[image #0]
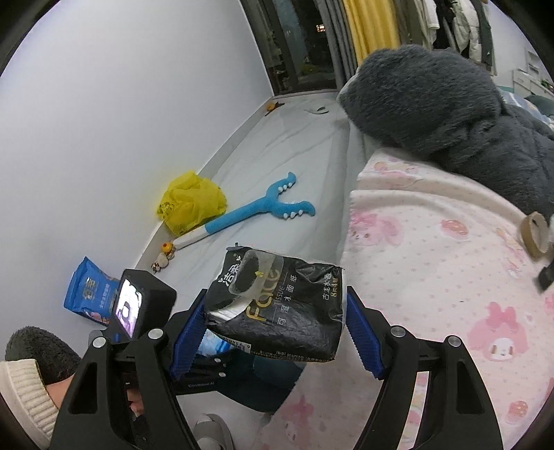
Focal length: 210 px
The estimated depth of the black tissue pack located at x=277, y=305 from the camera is 0.10 metres.
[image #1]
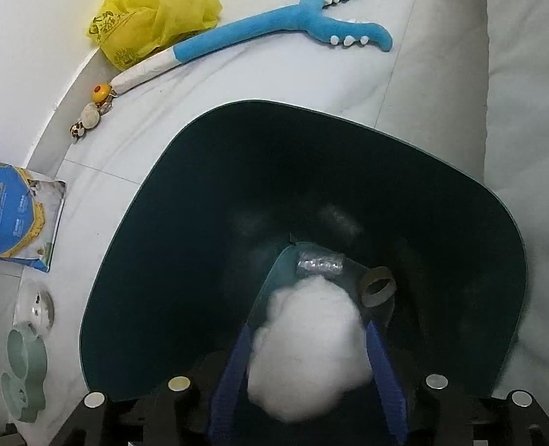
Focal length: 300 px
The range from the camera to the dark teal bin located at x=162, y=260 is 0.21 metres.
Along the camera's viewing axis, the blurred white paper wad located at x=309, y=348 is 0.10 metres out.
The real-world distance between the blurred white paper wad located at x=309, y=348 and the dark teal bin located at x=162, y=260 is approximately 0.15 metres.
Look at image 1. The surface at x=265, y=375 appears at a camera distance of 0.10 metres.
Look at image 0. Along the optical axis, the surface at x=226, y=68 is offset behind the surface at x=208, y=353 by 0.96 metres.
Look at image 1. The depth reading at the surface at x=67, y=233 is 0.55 metres.
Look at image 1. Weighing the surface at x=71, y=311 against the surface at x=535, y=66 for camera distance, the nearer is the surface at x=535, y=66.
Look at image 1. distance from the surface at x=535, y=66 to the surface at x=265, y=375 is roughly 0.27 metres
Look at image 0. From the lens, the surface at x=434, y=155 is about 0.19 metres away.
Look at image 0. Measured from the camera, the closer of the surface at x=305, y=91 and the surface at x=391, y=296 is the surface at x=391, y=296.
